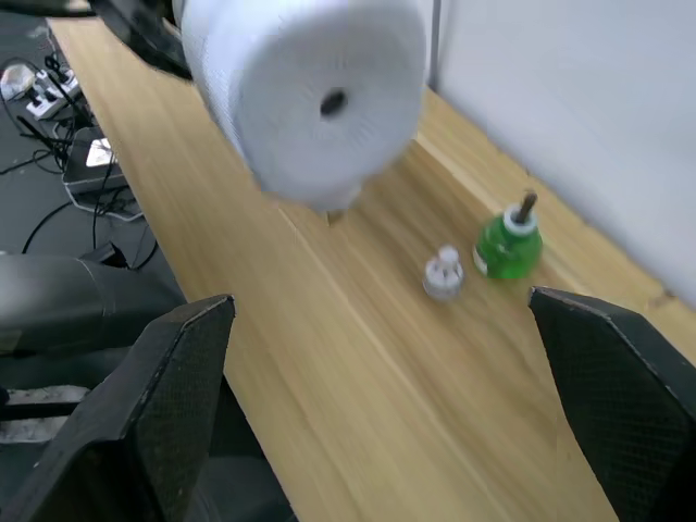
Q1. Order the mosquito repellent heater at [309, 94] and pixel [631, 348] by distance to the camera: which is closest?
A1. pixel [631, 348]

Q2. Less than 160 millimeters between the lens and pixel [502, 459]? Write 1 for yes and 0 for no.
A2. 0

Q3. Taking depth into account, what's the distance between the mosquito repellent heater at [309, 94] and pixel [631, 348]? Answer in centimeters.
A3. 8.3

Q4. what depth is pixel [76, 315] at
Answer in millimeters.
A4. 436

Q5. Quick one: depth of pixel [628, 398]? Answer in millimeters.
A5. 69

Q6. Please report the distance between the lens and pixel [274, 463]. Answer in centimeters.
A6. 28.7

